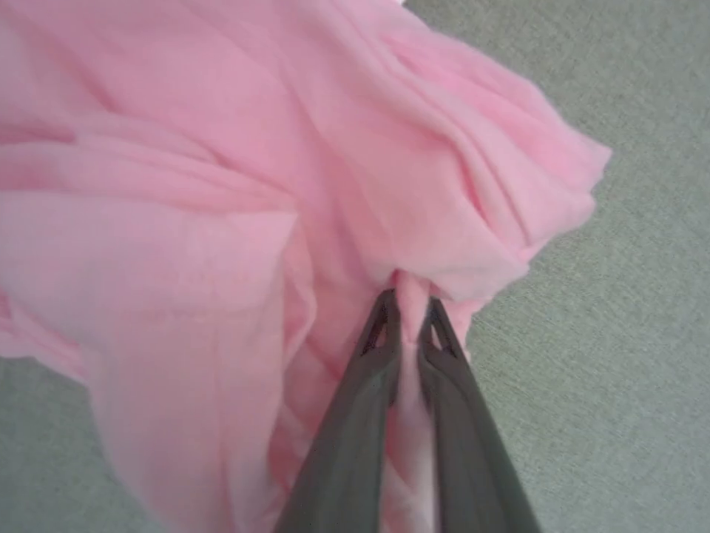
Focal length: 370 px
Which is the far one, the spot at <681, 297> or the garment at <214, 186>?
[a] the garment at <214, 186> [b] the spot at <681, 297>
[b] the spot at <681, 297>

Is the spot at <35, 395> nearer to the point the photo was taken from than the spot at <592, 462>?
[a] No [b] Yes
[b] Yes

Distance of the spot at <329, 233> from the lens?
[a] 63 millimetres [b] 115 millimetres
[b] 115 millimetres

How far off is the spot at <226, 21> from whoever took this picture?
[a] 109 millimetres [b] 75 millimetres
[a] 109 millimetres

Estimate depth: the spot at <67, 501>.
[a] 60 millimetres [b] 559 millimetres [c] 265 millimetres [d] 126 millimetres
[d] 126 millimetres

